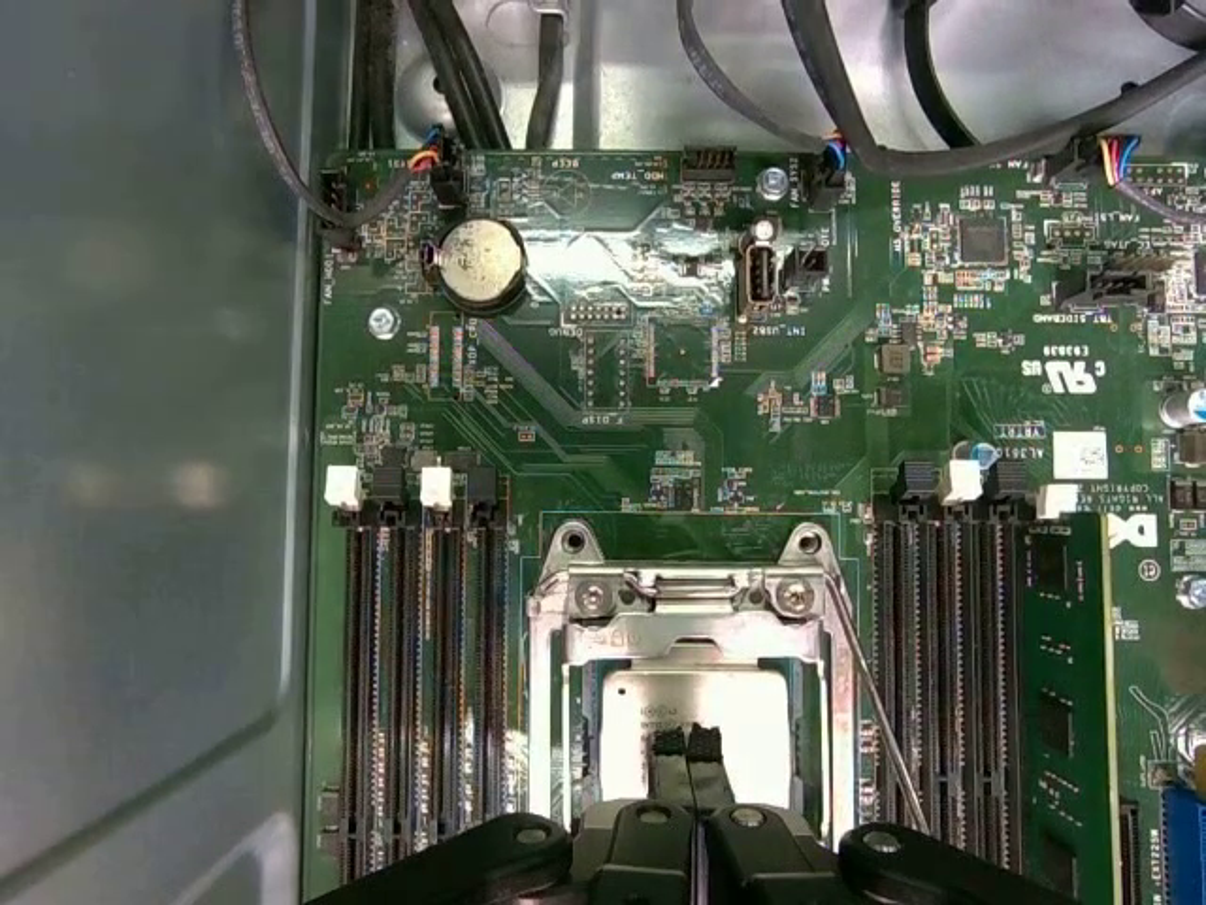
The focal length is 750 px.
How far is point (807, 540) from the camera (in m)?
0.178
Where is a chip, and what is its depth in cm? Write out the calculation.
Pixel: (982, 234)
Edge pixels: (960, 241), (1007, 241)
Apparent size = 1007 - 960 = 47 px
True size ~ 1.2 cm
Depth = focal length * true size / apparent size = 750 * 1.2 / 47 = 19.1 cm
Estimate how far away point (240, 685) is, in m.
0.148
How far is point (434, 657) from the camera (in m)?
0.173
